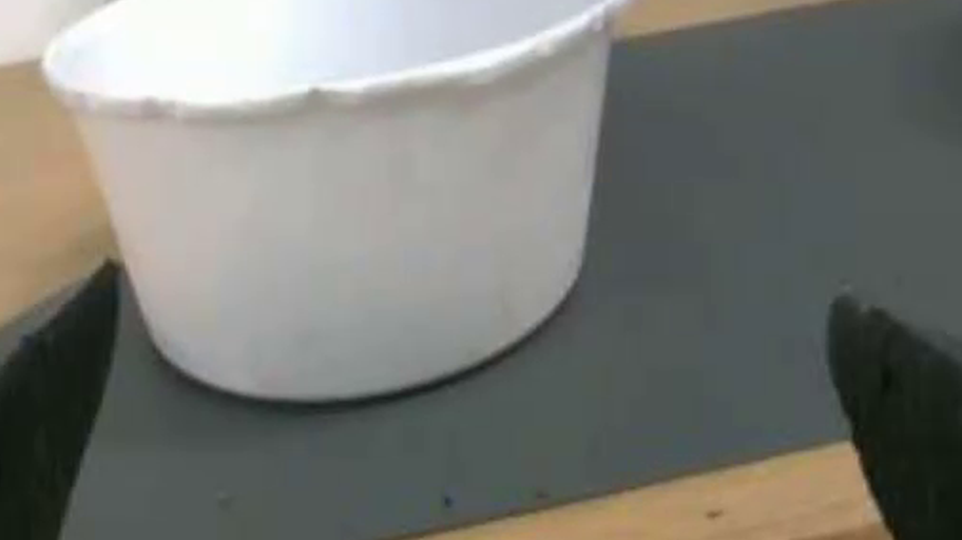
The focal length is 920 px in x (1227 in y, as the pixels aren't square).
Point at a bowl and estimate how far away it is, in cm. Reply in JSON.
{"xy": [352, 168], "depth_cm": 27.8}
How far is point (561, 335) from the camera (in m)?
0.344
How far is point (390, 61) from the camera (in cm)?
46.6
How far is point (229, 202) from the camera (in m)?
0.288
